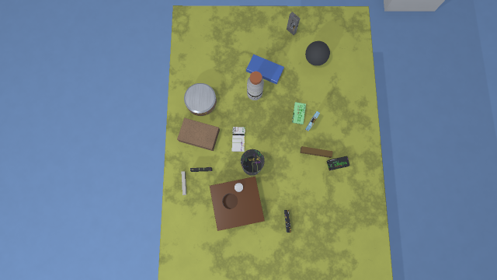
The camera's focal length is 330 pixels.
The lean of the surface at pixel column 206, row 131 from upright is 90°.
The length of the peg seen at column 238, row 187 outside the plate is 0.7 centimeters.
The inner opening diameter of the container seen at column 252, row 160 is 5.5 centimeters.
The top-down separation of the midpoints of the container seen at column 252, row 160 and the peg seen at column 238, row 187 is 6.9 centimeters.
